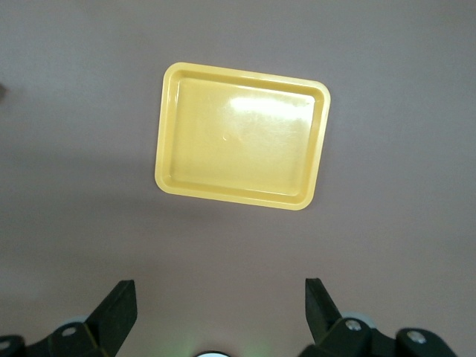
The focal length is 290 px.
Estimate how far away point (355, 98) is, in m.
0.59
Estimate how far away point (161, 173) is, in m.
0.59
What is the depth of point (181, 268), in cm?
65.7
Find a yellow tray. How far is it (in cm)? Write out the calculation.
Pixel: (242, 132)
Edge pixels: (159, 125), (321, 148)
Apparent size = √((321 − 159)² + (148 − 125)²) = 164 px
True size ≈ 32.9 cm
Distance from the camera = focal length × true size ÷ apparent size = 290 × 32.9 ÷ 164 = 58.2 cm
